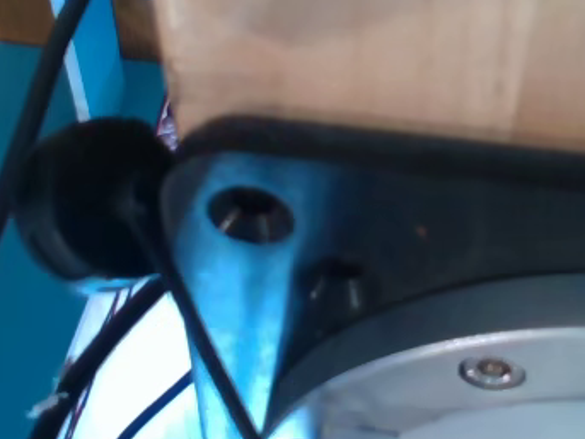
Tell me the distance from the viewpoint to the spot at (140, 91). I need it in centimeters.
119.0
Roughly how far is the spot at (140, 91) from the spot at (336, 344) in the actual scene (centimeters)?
107.5
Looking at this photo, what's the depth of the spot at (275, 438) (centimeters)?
16.1
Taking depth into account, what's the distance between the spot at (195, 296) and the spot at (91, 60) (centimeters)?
97.2
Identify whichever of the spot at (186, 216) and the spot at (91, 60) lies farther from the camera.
spot at (91, 60)
